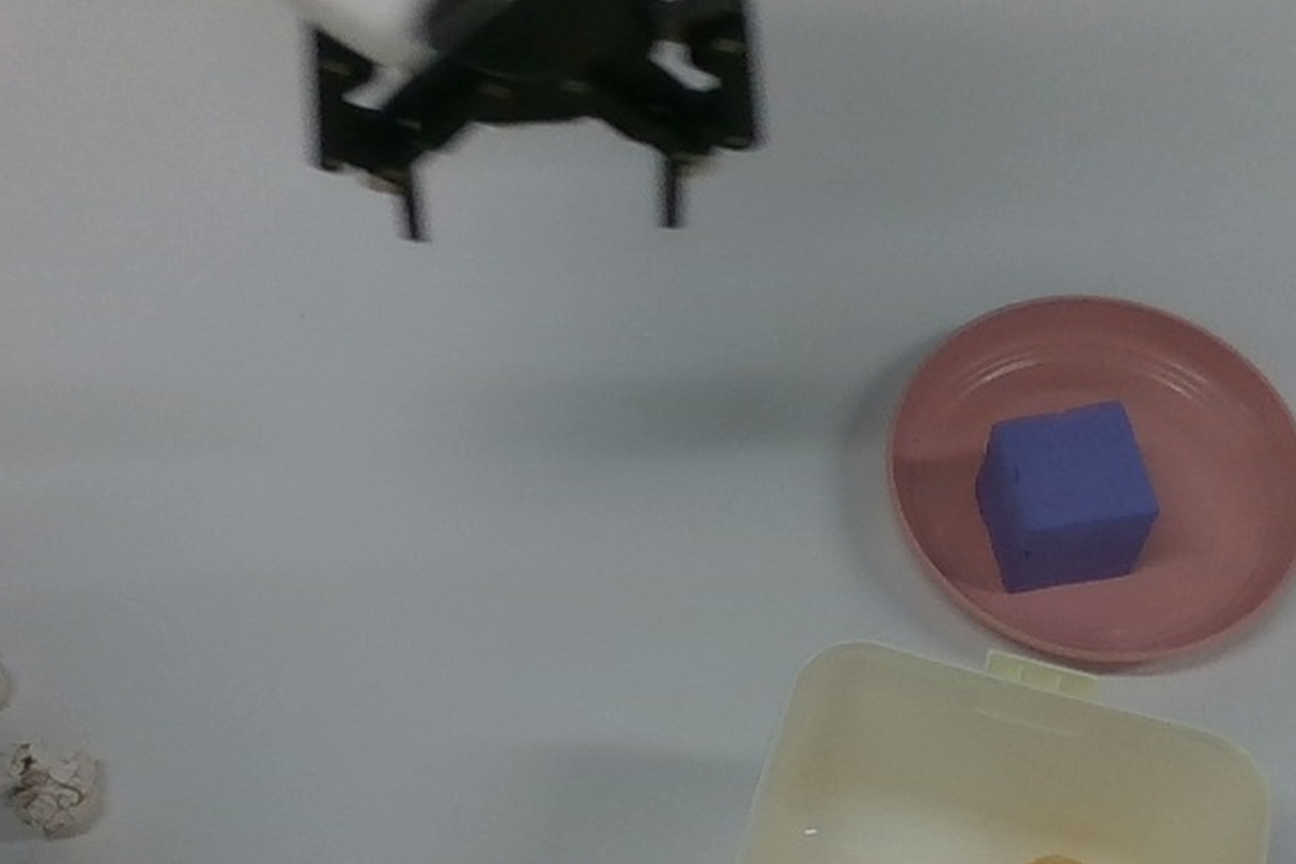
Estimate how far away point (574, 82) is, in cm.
64.5
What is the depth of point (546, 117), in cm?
67.3
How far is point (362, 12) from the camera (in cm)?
52.9
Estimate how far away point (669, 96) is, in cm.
69.4
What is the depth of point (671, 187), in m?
0.711
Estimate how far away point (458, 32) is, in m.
0.603
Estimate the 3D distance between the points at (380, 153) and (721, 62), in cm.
12.0
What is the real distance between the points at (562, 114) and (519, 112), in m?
0.014
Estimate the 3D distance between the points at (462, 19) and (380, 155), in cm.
9.6
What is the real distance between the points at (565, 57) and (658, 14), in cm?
5.0
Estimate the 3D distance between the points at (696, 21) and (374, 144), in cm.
11.9
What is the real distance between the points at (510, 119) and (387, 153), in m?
0.044
